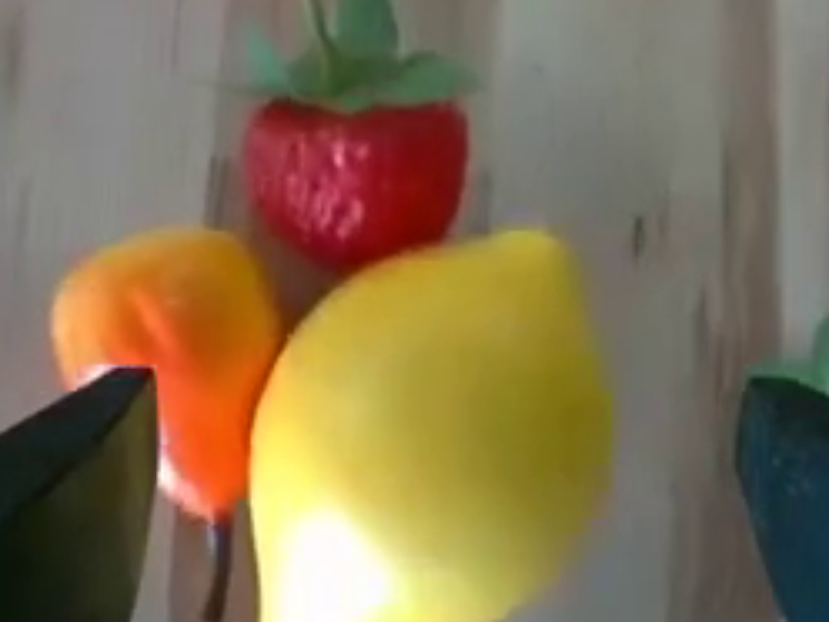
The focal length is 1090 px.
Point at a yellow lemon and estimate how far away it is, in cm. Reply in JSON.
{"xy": [436, 406], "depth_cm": 12.4}
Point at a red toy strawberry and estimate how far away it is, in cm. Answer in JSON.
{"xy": [356, 148], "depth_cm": 14.0}
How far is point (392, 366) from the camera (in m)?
0.126
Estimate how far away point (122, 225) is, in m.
0.165
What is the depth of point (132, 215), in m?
0.166
